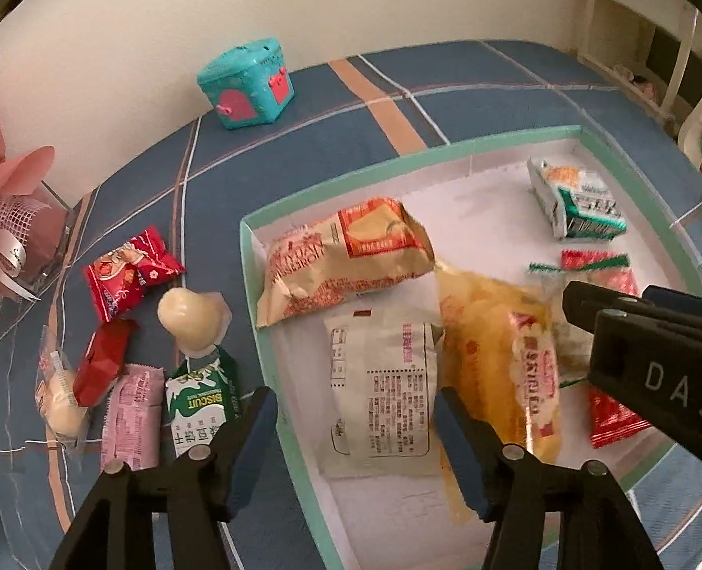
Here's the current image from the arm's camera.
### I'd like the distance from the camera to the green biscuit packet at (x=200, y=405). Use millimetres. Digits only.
141

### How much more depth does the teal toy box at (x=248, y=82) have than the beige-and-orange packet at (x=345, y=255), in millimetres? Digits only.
92

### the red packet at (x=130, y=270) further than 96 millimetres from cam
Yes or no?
yes

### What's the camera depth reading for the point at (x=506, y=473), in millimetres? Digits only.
62

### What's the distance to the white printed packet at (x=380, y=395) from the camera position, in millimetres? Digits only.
133

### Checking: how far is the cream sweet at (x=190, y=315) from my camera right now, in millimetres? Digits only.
166

